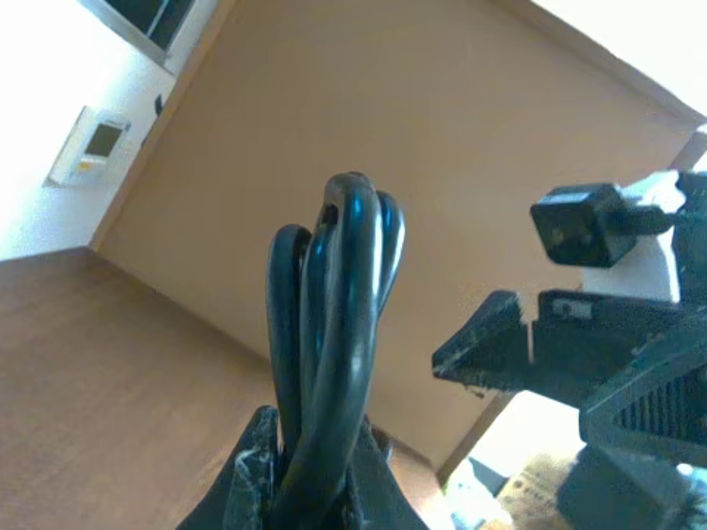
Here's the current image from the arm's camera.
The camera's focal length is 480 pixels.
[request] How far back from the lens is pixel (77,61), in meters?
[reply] Maybe 0.573 meters.
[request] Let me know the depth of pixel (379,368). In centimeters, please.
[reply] That's 94.3 centimeters.
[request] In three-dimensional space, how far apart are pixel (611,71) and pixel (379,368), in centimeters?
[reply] I'd say 68.3 centimeters.
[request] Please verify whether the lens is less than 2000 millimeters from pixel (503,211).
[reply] Yes.
